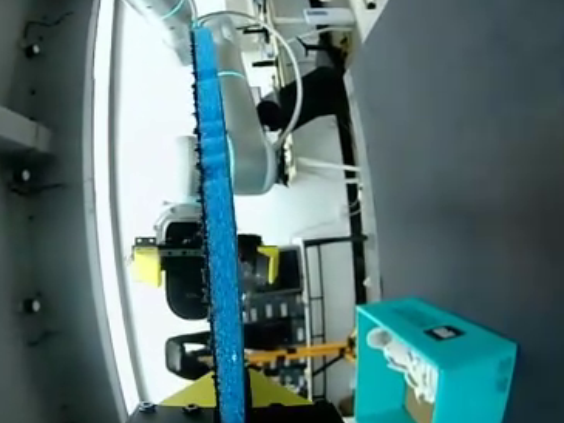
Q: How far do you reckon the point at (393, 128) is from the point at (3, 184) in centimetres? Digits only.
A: 310.4
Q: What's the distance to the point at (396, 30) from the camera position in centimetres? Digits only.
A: 60.6
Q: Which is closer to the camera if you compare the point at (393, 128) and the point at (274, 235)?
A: point at (393, 128)
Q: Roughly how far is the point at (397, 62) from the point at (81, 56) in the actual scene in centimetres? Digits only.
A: 360.5
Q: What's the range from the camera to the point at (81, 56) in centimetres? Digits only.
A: 285.9
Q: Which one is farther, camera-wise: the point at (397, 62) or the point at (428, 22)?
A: point at (397, 62)
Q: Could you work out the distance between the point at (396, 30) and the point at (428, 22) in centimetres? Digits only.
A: 13.9
